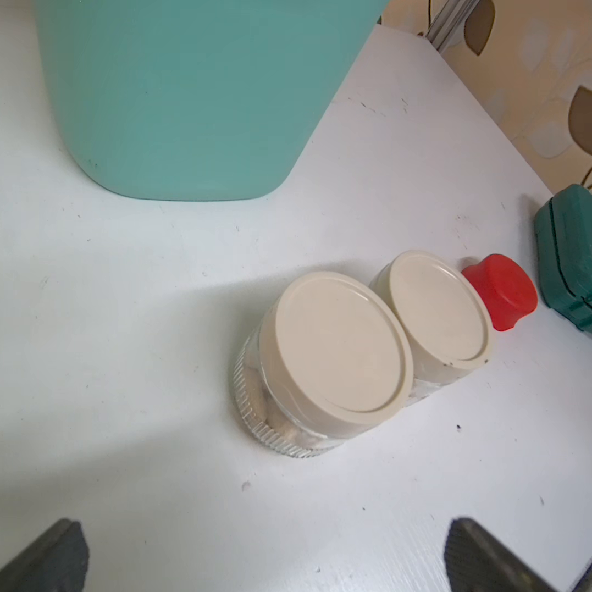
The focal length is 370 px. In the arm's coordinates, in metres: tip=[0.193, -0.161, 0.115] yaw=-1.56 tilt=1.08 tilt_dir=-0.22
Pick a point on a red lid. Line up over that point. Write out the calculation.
Red lid: at (499, 287)
Going straight down, the gripper lands at: (180, 556)
Gap right in the picture: about 0.263 m
Gap up in the picture: about 0.205 m
Picture right, in the arm's axes = (cos(yaw), sin(yaw)) = (cos(-1.56), sin(-1.56)) = (0.011, -1.000)
Picture up, in the arm's axes = (-sin(yaw), cos(yaw)) = (1.000, 0.011)
Move = gap right * picture right + gap up * picture up = 0.263 * (0.011, -1.000) + 0.205 * (1.000, 0.011) = (0.208, -0.261) m
Target = tip + move = (0.193, -0.161) + (0.208, -0.261) = (0.401, -0.422) m
Distance to move = sqrt(0.208^2 + (-0.261)^2) = 0.334 m
Already lined up (within 0.02 m)? 0.334 >= 0.02, so no
